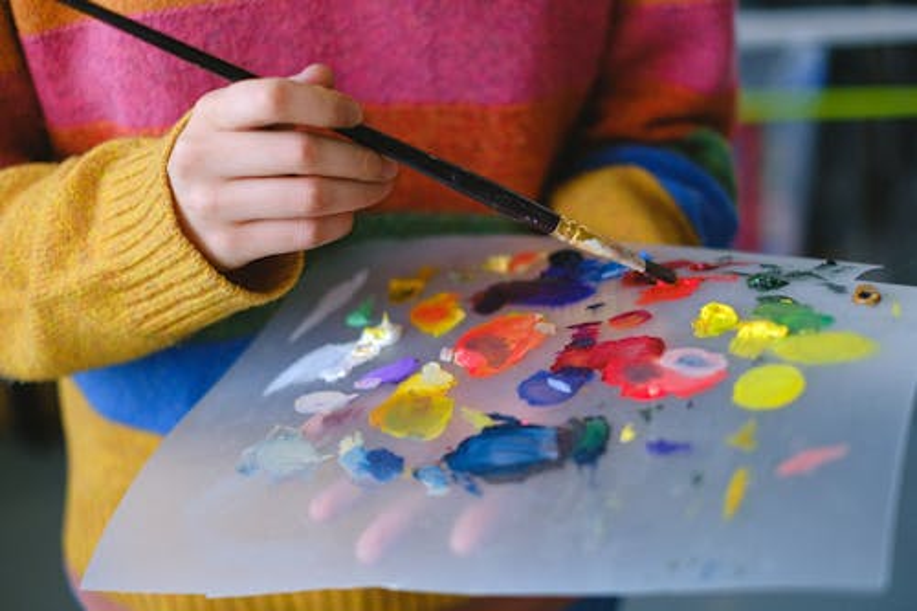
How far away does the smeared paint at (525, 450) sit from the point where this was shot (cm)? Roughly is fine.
It's roughly 57 cm from the lens.

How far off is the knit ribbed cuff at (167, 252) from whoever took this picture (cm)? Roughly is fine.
Its depth is about 61 cm.

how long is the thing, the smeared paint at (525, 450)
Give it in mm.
It measures roughly 77 mm.

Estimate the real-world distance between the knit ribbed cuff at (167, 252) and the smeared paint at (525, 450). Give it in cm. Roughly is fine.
They're about 17 cm apart.

